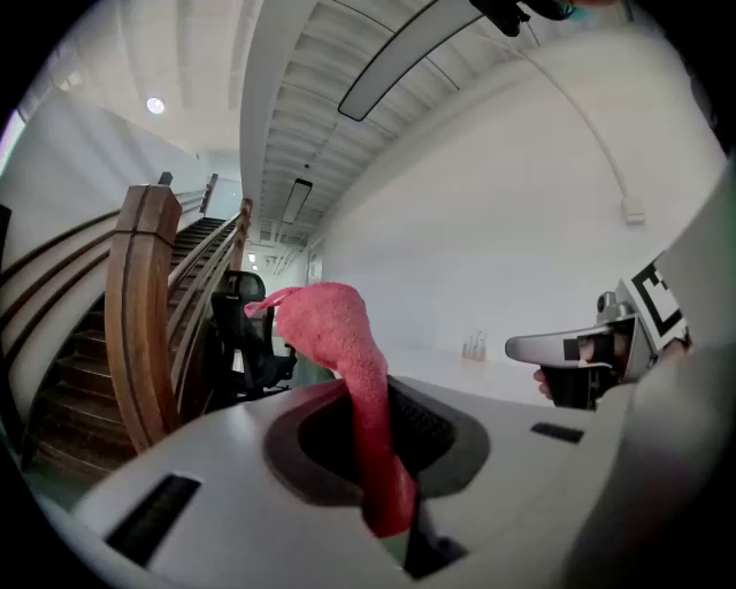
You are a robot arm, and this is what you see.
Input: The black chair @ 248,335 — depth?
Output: 39.4 in
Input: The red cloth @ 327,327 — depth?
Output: 4.0 in
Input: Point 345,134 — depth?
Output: 52.1 in
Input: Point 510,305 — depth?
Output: 24.3 in
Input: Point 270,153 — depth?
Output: 57.9 in
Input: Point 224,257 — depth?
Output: 58.1 in
